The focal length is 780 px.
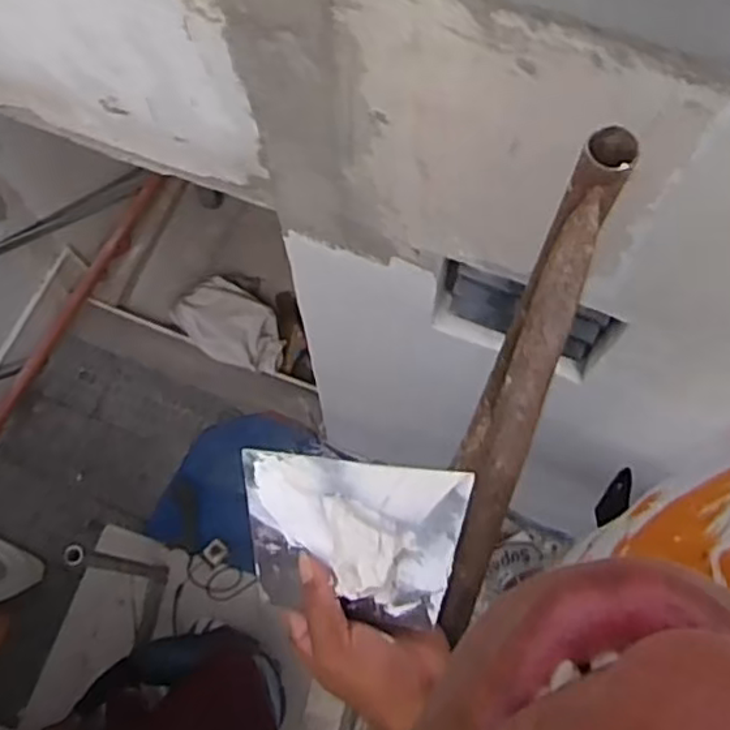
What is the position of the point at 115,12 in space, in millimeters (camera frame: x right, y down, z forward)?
(-370, -522, 1150)

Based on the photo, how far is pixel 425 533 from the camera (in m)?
0.482

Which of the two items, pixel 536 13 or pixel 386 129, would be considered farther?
pixel 386 129

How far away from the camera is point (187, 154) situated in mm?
1485

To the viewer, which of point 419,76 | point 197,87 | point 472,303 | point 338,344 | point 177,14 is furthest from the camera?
point 338,344

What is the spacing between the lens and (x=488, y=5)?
2.652ft

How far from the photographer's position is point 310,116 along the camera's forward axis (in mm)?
1185

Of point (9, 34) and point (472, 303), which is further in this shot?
point (472, 303)

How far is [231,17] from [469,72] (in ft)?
1.103

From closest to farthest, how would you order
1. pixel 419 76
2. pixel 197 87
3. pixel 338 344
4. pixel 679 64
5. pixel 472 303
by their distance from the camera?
pixel 679 64 → pixel 419 76 → pixel 197 87 → pixel 472 303 → pixel 338 344

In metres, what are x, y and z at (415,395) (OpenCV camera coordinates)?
(0.154, 0.094, 2.390)

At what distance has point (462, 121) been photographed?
1.038m

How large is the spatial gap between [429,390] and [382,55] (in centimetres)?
148.1

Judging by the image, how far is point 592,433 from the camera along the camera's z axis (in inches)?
71.15

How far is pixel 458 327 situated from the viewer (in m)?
1.808

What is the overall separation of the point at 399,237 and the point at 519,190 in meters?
0.325

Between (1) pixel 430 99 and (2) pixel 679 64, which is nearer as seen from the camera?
(2) pixel 679 64

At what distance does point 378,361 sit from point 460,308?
66.7 cm

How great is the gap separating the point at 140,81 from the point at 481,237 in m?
0.642

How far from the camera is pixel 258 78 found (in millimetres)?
1151

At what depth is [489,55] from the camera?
88.8 centimetres

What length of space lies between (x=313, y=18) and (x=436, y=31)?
165 millimetres

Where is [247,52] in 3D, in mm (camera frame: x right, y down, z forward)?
(-166, -440, 1094)
